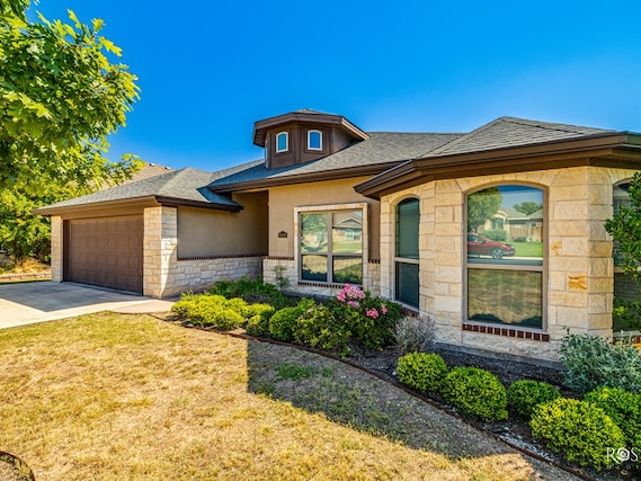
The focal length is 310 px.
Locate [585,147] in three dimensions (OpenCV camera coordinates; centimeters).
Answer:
(341, -121, 419)

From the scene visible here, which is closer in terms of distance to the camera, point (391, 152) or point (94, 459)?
point (94, 459)

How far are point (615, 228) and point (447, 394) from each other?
3001 millimetres

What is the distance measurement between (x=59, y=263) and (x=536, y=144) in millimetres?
16229

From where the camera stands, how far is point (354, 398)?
3.71m

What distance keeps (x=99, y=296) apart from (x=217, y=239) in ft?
13.4

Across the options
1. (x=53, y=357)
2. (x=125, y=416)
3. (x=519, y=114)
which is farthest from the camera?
(x=519, y=114)

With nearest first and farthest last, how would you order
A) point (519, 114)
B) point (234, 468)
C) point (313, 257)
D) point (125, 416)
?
point (234, 468) → point (125, 416) → point (519, 114) → point (313, 257)

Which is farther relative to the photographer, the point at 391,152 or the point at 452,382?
the point at 391,152

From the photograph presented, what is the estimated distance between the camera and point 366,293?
6.08m

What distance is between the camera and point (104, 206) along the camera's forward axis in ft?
34.5

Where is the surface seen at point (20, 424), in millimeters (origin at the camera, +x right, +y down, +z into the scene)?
(-3107, 1902, 3075)

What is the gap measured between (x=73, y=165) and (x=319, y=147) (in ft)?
24.2

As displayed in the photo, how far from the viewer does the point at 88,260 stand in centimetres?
1175

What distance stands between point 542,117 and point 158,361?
30.8ft

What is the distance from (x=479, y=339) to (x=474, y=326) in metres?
0.22

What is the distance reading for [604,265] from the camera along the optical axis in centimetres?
448

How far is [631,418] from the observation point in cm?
294

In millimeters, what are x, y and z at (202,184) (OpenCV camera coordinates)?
(-4594, -2177, 11811)

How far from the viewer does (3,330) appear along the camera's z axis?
240 inches

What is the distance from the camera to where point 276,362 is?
4738mm

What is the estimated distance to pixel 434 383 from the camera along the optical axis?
3.86 meters

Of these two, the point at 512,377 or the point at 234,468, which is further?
the point at 512,377
